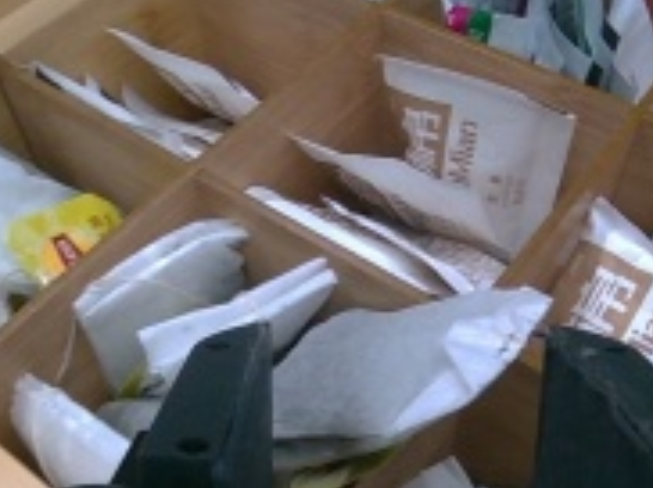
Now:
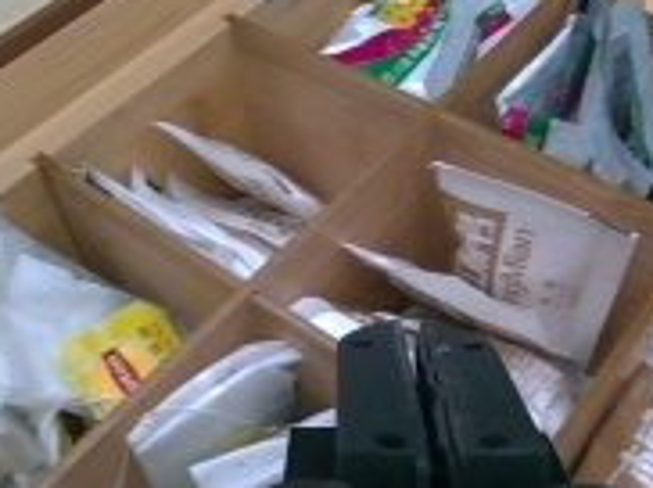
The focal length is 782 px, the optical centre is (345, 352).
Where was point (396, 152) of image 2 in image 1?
[342, 47]
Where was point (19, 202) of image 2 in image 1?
out of view
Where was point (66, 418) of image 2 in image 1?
[14, 298]
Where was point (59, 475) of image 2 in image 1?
[4, 336]
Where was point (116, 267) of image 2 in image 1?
[69, 168]
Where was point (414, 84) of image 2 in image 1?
out of view
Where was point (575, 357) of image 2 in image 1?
[523, 253]
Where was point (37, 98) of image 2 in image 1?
out of view
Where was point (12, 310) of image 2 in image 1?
out of view
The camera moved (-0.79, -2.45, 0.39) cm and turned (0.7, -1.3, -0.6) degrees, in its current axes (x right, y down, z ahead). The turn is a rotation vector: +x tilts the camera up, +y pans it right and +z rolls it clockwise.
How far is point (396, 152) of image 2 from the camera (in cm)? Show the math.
Match in image 1: (342, 47)
Lens distortion: small
With the camera's turn undone = (342, 47) rotated by (-0.7, 1.3, 0.6) degrees = (363, 58)
Disparity in y = 58 - 152 = -94 px
Pixels from centre = 58 - 352 = -294 px
Depth = (focal length * move down - pixels from centre * move ahead) / disparity = (782 * (-2.45) - (-294) * 0.39) / (-94) = (-1915.9 - (-114.66)) / (-94) = -1801.24 / (-94) = 19.2 cm
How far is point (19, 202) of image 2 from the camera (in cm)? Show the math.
Match in image 1: out of view, so can't triangulate
Estimated depth ≈ 19.2 cm
